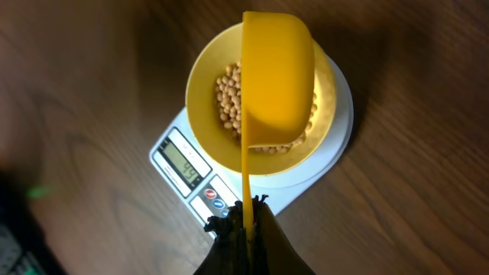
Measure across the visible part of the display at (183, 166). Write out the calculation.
Actual span ≈ 5.2 cm
Edge pixels: (166, 146), (194, 179)
Span in the image = √((194 - 166)² + (179 - 146)²) = 43 px
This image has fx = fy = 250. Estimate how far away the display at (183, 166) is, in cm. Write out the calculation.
Depth = focal length · actual span / span in the image = 250 · 5.2 / 43 = 30.2 cm
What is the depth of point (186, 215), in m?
0.31
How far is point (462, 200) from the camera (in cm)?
22.0
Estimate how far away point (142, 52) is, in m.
0.31
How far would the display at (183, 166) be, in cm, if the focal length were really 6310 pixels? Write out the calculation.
Depth = focal length · actual span / span in the image = 6310 · 5.2 / 43 = 763.1 cm
